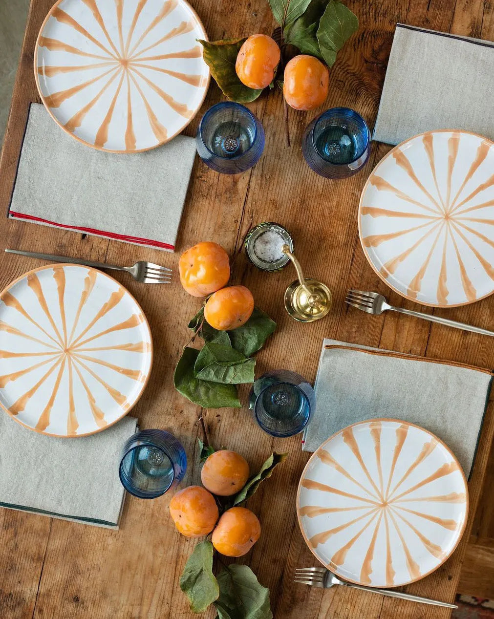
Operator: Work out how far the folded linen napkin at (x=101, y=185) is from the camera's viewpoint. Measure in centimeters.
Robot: 93.8 cm
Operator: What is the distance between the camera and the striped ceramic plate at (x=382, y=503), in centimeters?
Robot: 92.8 cm
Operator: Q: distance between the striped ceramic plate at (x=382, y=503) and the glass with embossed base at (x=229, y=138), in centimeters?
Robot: 48.4 cm
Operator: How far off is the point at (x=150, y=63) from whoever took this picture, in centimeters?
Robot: 91.9 cm
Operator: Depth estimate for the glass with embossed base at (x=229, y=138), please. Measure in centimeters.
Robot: 92.4 cm
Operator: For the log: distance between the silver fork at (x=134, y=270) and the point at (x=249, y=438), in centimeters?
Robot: 25.5 cm
